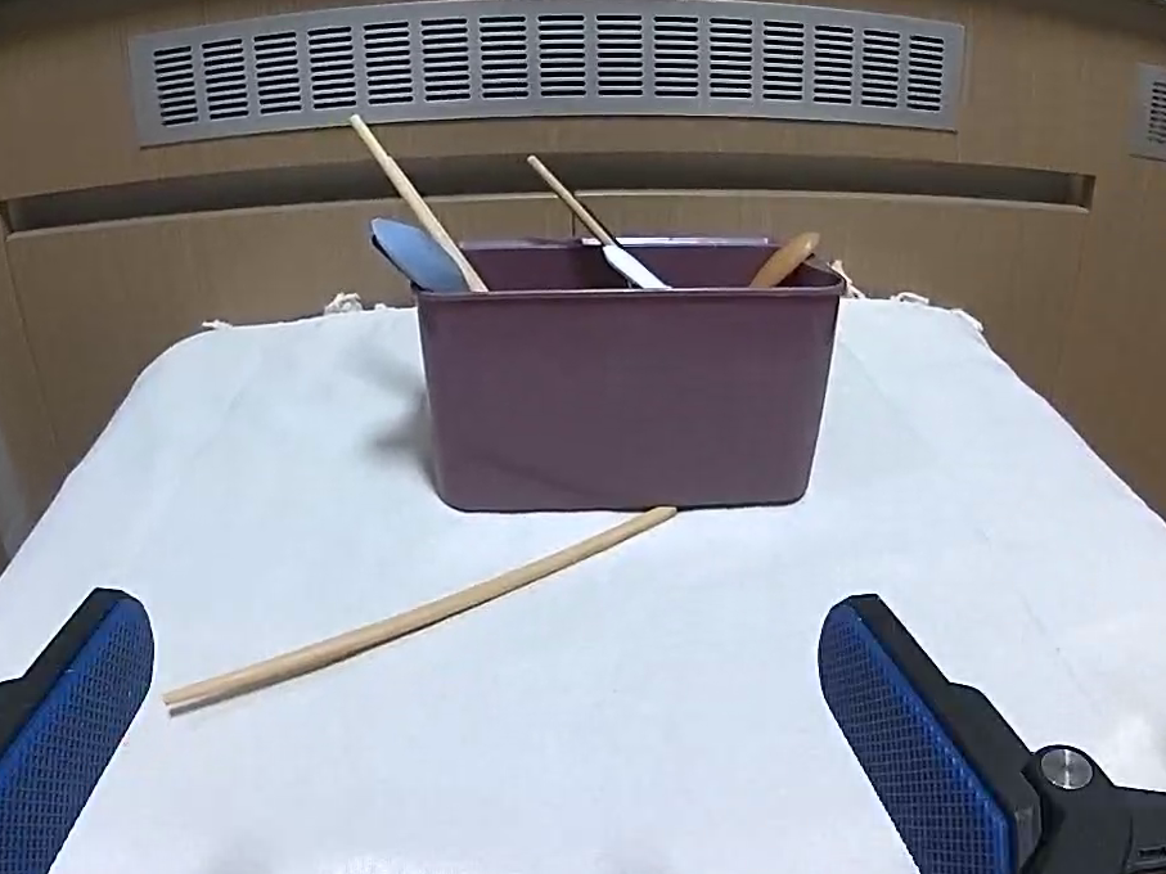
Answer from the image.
Question: How long is the purple utensil holder at [625, 391] please?
[a] 17.8 centimetres
[b] 28.0 centimetres
[c] 11.3 centimetres
Answer: a

Question: Judging by the image, how wide do you think the purple utensil holder at [625, 391] is?
[a] 5.8 centimetres
[b] 2.7 centimetres
[c] 12.5 centimetres
Answer: c

Question: Tell me how far into the scene the purple utensil holder at [625, 391] sits, measured from the camera.
[a] 52.4 centimetres
[b] 33.0 centimetres
Answer: b

Question: Can you tell me which is farther away, the wooden spoon at [788, 258] or the cloth-covered table at [608, 776]?
[a] the wooden spoon
[b] the cloth-covered table
Answer: a

